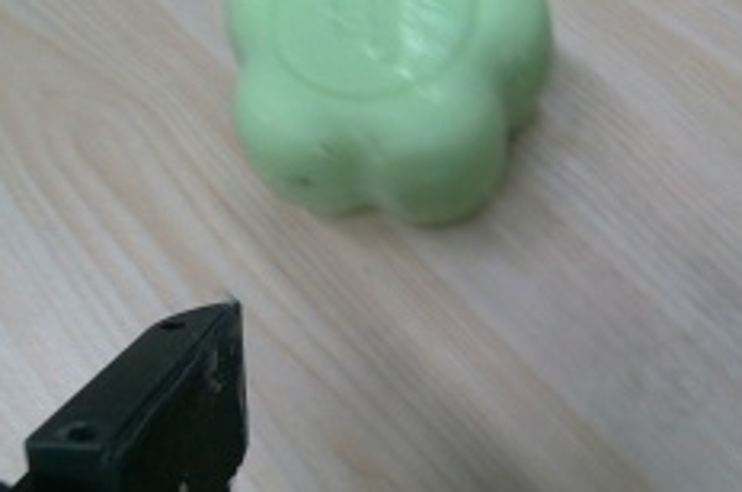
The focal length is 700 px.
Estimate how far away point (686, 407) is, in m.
0.137
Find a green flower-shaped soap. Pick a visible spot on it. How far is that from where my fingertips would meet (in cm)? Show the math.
Where the fingertips would meet: at (485, 330), depth ~ 11.2 cm
Green flower-shaped soap: at (388, 23), depth ~ 12.7 cm
Forward = object depth - fingertip depth = 12.7 - 11.2 = 1.5 cm
Right of the fingertips ~ -1.7 cm
Down from the fingertips ~ -5.5 cm
Total distance = sqrt(forward**2 + right**2 + down**2) = sqrt(1.5**2 + (-1.7)**2 + (-5.5)**2) = 5.9 cm
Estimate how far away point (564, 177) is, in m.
0.154
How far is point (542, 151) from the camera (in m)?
0.156
